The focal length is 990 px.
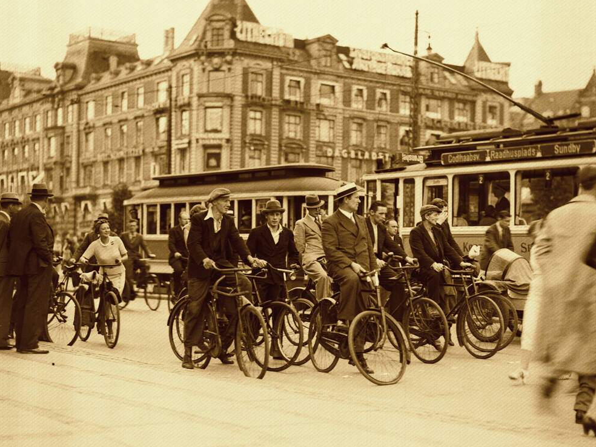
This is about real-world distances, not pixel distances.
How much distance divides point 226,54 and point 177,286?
4081cm

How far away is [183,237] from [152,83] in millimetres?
48962

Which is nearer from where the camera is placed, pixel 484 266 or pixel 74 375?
pixel 74 375

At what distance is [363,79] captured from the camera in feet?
222

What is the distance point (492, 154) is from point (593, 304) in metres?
10.0

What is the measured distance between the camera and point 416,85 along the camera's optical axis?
33.7 metres

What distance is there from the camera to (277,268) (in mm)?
11909

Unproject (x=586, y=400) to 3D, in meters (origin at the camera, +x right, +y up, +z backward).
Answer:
(2.10, -1.28, -7.17)

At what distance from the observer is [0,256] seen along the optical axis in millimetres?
11776

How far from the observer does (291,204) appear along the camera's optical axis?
2473 centimetres

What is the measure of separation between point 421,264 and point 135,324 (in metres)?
6.36

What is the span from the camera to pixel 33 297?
38.5ft

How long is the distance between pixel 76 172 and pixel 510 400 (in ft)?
51.4

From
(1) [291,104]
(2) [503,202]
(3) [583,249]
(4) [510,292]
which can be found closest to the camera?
(3) [583,249]

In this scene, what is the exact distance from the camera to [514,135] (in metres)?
17.5

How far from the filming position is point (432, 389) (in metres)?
9.38

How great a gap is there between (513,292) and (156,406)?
777 centimetres

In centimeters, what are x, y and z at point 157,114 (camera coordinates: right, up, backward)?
(-917, 712, -6477)

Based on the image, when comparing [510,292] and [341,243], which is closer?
[341,243]

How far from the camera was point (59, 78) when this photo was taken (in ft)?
20.6

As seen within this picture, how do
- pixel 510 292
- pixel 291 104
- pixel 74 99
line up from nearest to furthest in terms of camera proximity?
pixel 74 99 → pixel 510 292 → pixel 291 104

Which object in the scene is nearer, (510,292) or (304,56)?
(510,292)

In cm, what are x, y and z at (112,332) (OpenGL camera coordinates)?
(-246, -144, -1315)
